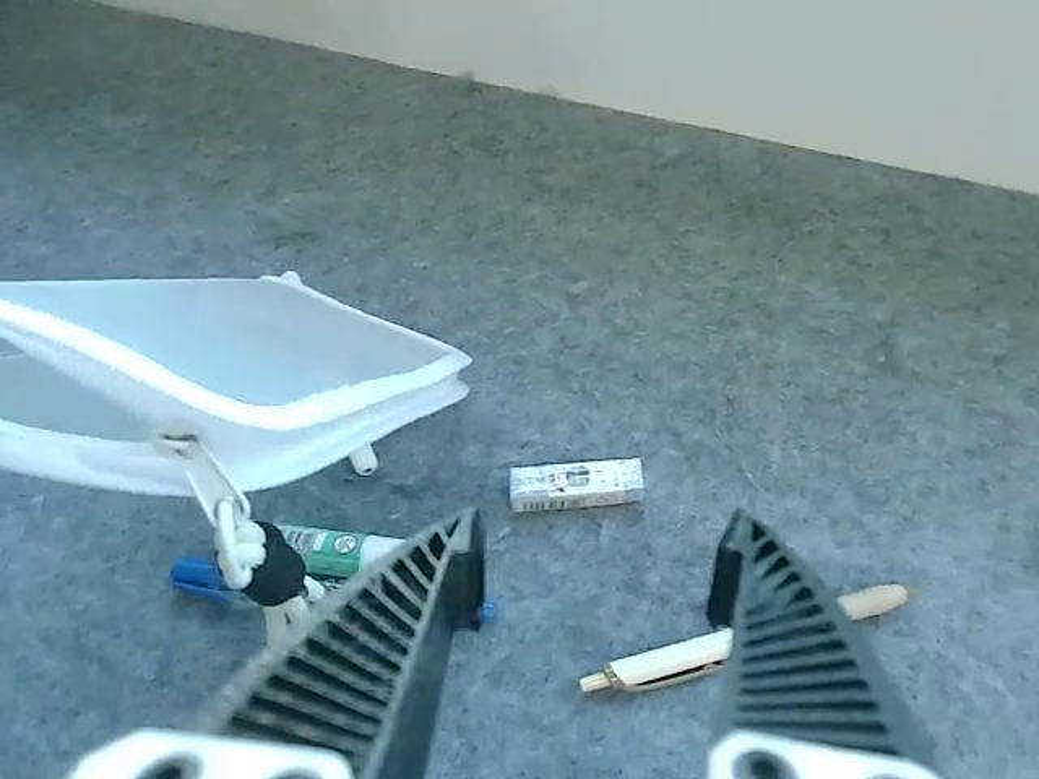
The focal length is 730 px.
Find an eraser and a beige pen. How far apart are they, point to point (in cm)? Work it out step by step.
Eraser: at (578, 486), depth: about 32.6 cm
Beige pen: at (674, 659), depth: about 28.9 cm
Offset across the image: about 7.3 cm
Depth offset = 32.6 - 28.9 = 3.7 cm
Total distance = sqrt(offset across the image^2 + depth offset^2) = sqrt(7.3^2 + 3.7^2) = 8.2 cm
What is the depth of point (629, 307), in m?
0.405
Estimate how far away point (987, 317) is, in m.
0.395
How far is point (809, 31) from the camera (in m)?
0.431
